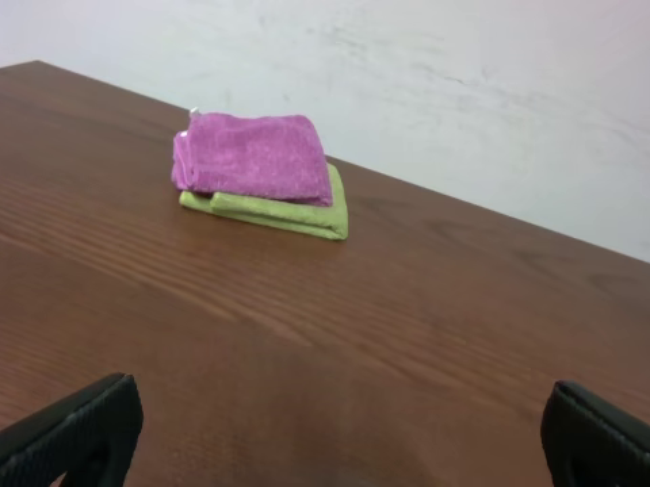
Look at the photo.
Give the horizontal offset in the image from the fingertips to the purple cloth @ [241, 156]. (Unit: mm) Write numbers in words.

Left ninety-seven millimetres.

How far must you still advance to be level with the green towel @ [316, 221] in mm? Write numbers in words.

Three hundred thirty-five millimetres.

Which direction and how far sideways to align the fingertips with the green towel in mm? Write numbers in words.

Left twenty-three millimetres.

